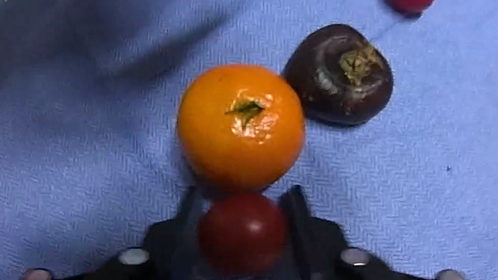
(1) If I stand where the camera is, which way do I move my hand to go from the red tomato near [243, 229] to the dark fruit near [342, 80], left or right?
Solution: right
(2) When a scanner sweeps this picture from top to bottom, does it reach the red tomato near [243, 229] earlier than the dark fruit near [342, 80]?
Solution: no
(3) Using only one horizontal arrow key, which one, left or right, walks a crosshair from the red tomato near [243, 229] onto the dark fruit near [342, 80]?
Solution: right
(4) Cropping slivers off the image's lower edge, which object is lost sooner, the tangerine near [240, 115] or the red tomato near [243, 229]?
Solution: the red tomato
